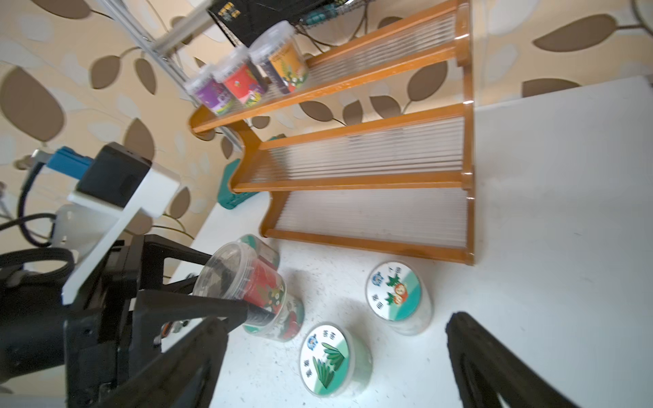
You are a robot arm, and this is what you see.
I need the distance from the fingertips to the seed container at pixel x=244, y=279. Answer in centimetres. Say it as you would aloud. Answer: thirteen centimetres
